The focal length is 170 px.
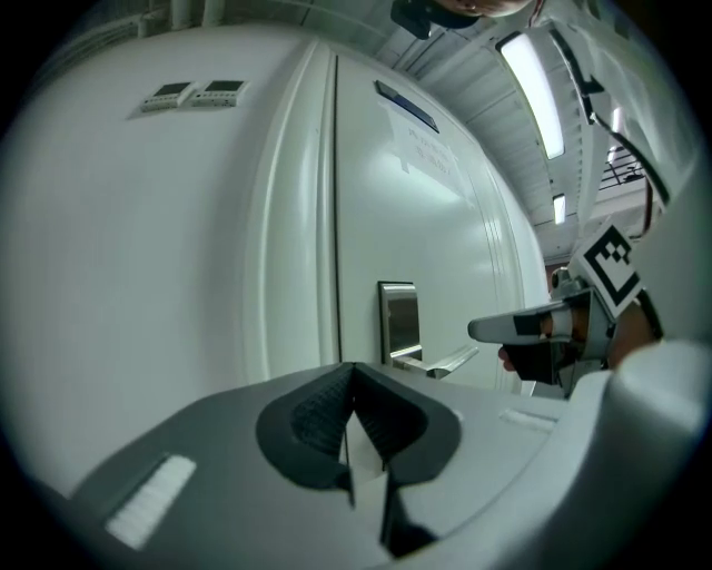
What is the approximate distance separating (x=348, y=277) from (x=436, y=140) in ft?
1.916

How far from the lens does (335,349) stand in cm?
19.6

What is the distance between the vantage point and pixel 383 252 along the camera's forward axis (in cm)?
24.4

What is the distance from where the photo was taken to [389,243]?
25.3 centimetres

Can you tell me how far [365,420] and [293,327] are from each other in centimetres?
11.3

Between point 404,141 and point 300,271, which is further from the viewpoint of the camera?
point 404,141

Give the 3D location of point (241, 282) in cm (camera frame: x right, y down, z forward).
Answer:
(-10.9, -0.3, 14.7)

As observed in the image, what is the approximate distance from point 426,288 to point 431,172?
30.7cm

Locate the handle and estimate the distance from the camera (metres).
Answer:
(451,362), 0.201 metres

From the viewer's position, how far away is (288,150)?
0.177 m

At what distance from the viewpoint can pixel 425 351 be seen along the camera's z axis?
0.264 metres

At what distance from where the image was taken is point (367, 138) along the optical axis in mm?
267

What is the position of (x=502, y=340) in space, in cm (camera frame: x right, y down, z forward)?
(13.9, 5.2, 12.4)

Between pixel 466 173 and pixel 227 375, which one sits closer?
pixel 227 375

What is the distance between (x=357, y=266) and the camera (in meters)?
0.221

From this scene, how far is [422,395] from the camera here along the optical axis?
0.207 ft

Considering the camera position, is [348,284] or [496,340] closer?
[496,340]

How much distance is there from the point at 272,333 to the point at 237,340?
0.040 meters

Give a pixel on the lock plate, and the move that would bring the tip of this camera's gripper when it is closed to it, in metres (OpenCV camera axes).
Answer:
[398, 321], offset (0.056, -0.002, 0.120)
